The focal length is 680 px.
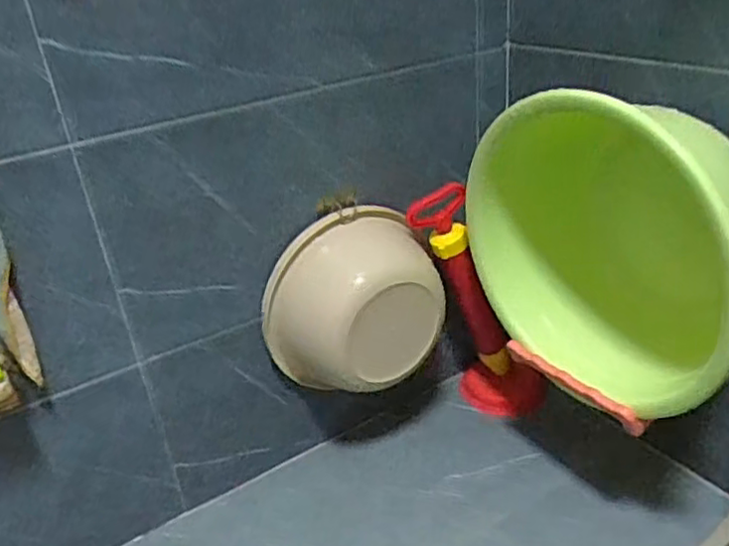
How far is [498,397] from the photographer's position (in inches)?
45.23

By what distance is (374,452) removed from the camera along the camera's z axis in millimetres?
1089

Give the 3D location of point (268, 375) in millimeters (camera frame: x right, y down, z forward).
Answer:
(-143, 154, 1003)

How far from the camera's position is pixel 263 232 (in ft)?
3.065

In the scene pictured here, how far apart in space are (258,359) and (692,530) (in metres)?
0.640

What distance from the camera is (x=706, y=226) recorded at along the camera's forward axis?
0.848 m

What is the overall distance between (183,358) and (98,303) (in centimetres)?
15.1

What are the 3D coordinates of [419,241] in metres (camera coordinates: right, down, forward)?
(0.080, -0.045, 0.991)

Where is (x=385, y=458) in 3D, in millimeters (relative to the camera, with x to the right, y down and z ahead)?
(34, 296, 1068)

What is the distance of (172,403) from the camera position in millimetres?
943

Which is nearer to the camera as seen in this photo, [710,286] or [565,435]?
[710,286]

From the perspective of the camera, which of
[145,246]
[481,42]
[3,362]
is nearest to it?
[3,362]

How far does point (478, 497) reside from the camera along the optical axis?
99.5cm

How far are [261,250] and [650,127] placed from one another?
512 millimetres

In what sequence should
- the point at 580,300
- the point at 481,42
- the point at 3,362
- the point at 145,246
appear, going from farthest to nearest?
the point at 481,42 > the point at 580,300 > the point at 145,246 > the point at 3,362

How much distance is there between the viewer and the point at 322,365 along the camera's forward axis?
0.996 m

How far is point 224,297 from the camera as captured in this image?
93.3cm

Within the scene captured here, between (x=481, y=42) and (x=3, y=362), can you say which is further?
(x=481, y=42)

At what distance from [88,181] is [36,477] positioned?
40.3cm

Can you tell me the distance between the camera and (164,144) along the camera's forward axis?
79.9 centimetres

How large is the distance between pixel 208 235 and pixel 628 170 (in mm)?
524

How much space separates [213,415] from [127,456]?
0.430 feet

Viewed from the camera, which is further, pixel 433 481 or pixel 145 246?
pixel 433 481
